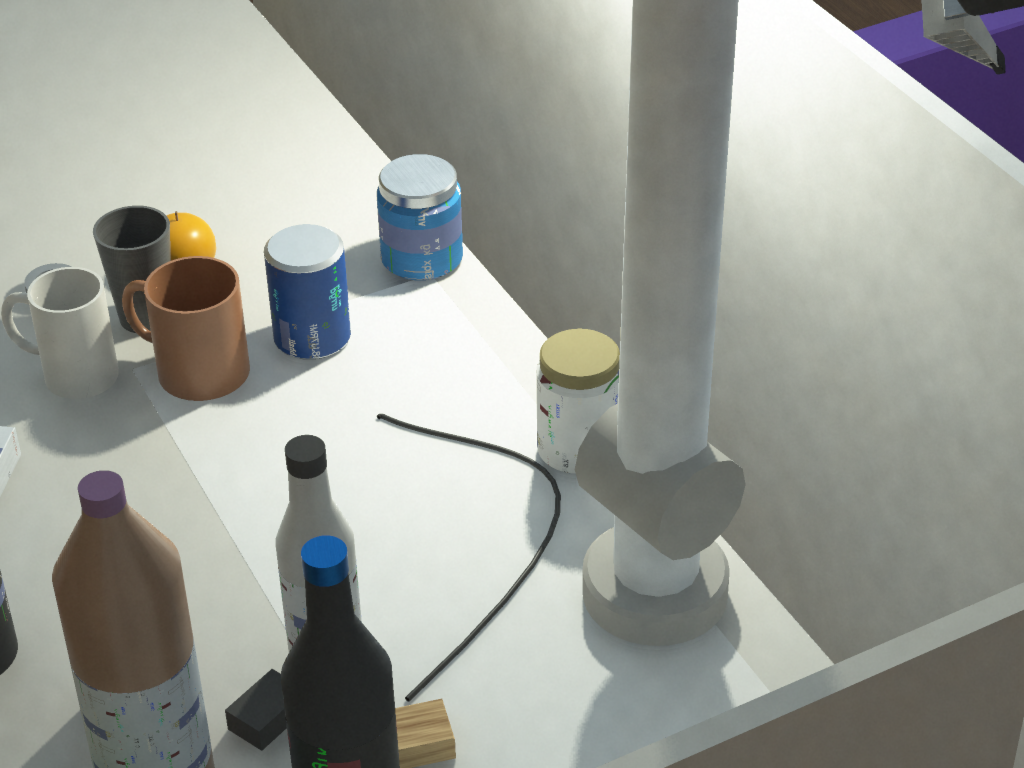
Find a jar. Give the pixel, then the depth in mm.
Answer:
(573, 392), 1790 mm

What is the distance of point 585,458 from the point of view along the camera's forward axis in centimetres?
164.7

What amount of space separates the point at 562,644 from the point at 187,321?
46.3 centimetres

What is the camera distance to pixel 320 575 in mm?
1349

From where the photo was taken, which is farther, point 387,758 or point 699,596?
point 699,596

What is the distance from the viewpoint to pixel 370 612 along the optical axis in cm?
172.9

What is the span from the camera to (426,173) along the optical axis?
203.8 centimetres

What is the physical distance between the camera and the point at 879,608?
2083mm

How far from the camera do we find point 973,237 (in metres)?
1.74

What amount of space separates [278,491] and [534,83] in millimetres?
768

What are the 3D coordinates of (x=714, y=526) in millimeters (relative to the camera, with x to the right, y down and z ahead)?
(159, 112, 1646)

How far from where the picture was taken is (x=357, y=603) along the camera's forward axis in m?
1.63

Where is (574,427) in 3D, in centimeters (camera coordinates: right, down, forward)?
(5.4, 3.8, 181.1)

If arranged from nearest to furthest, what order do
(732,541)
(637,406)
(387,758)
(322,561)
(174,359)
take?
(322,561) < (387,758) < (637,406) < (174,359) < (732,541)

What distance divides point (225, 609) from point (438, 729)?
23.8 centimetres

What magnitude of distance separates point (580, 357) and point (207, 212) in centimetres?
54.9

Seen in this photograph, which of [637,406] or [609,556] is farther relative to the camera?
[609,556]

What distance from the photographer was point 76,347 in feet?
6.25

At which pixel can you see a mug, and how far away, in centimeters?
(197, 338), 189.2 centimeters
